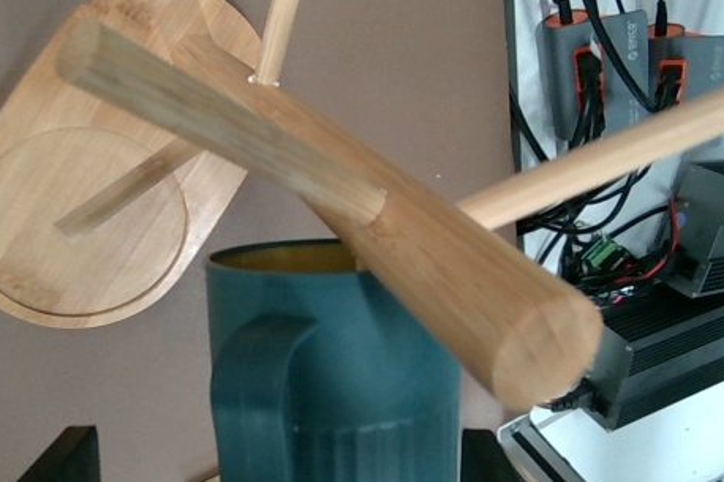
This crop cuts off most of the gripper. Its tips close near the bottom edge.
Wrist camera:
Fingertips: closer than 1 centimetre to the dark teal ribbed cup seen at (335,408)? no
